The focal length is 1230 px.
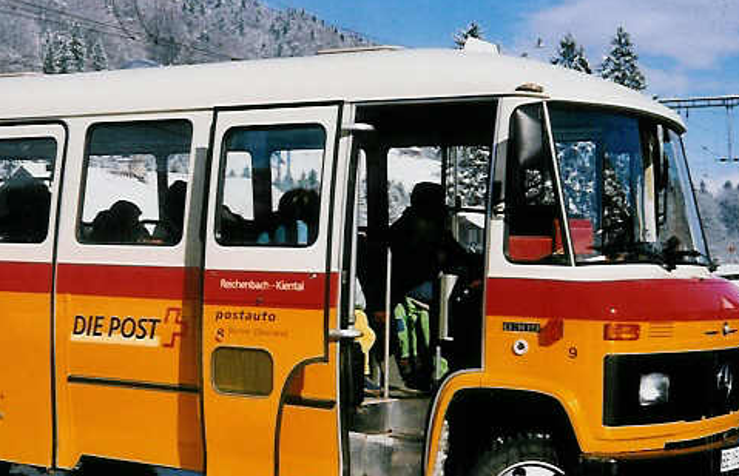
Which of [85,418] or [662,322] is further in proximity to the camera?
[85,418]

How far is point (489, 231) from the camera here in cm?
720

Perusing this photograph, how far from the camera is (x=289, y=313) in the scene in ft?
24.7

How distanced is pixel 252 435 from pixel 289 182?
63.2 inches

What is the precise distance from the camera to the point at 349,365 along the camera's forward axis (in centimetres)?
757

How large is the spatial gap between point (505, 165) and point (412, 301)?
5.19ft

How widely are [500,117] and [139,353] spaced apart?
288cm

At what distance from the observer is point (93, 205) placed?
8549 mm

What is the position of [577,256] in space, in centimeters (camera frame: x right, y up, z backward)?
(118, -11, -709)

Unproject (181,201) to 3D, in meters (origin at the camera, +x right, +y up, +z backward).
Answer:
(-1.26, 0.25, -8.18)

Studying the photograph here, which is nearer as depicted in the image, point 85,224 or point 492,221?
point 492,221

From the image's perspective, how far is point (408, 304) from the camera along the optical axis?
8396mm

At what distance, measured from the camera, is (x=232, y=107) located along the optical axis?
800 centimetres

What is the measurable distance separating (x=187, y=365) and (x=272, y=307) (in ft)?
2.72

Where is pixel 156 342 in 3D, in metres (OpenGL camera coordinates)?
(-1.41, -0.70, -8.10)

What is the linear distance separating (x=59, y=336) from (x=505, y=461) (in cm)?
327

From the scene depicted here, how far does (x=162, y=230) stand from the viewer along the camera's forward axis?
8227mm

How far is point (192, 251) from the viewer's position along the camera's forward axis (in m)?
8.06

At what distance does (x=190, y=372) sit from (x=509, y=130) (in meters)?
2.62

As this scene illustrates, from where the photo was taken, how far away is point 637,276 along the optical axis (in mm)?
7106
